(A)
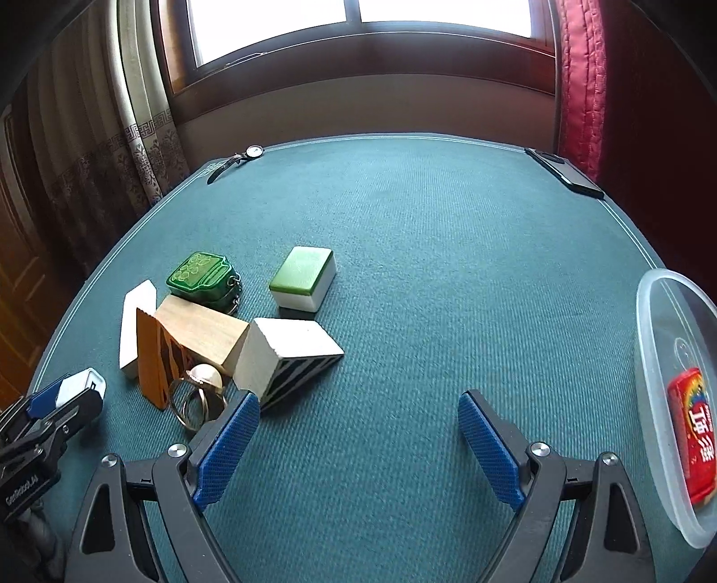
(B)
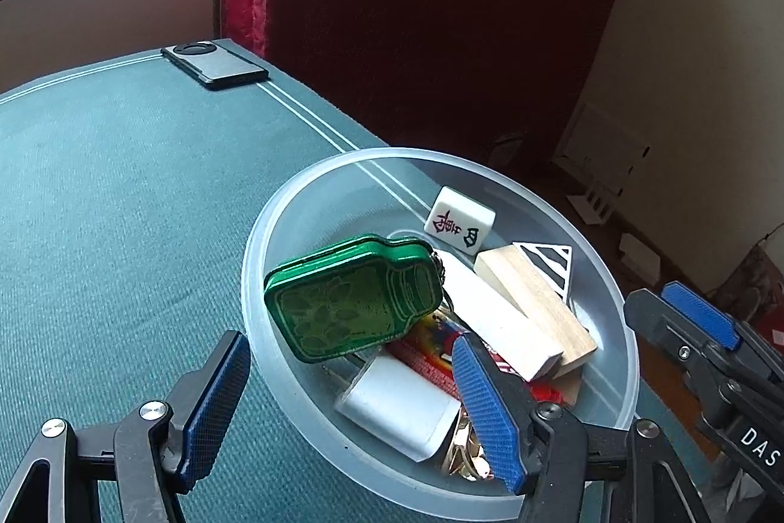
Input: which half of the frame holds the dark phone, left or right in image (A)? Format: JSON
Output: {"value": "right"}
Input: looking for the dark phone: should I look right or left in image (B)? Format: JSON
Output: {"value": "left"}
